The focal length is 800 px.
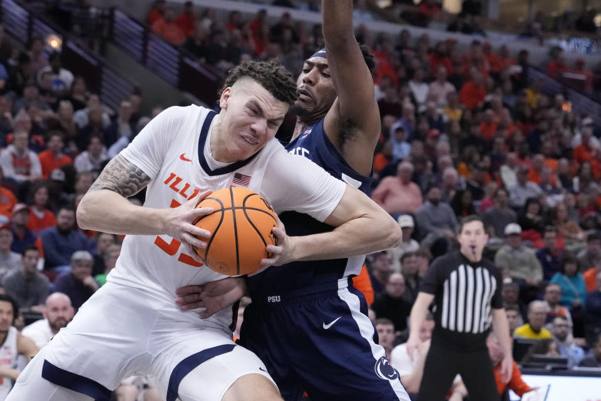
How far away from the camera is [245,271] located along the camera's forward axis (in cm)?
317

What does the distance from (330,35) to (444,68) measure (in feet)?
44.9

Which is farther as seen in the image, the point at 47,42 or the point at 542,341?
the point at 47,42

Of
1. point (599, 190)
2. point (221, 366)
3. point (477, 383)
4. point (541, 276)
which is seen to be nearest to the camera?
point (221, 366)

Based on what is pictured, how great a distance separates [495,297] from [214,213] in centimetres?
469

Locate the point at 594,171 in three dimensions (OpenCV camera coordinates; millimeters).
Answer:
(6042, -586, 16406)

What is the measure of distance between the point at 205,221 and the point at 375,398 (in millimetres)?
1175

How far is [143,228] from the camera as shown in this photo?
10.4 feet

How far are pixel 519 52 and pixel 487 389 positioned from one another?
47.6 feet

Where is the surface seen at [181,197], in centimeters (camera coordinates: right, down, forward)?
(-53, -1, 352)

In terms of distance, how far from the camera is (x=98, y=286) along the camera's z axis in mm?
8102

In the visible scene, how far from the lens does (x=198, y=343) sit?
137 inches

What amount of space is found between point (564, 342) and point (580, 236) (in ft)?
13.7

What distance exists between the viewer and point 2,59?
39.9 ft

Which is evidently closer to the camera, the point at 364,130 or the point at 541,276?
the point at 364,130

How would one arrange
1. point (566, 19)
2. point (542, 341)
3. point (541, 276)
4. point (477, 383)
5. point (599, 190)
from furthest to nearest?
1. point (566, 19)
2. point (599, 190)
3. point (541, 276)
4. point (542, 341)
5. point (477, 383)

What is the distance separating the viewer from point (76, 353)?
3.47 metres

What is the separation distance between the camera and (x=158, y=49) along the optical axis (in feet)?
47.0

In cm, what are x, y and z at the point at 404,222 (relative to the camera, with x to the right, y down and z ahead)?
(142, 30, 1091)

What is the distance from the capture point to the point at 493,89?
703 inches

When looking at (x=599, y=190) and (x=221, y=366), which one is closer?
(x=221, y=366)

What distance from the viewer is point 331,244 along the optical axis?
11.2 ft

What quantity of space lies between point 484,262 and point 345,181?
12.2 feet
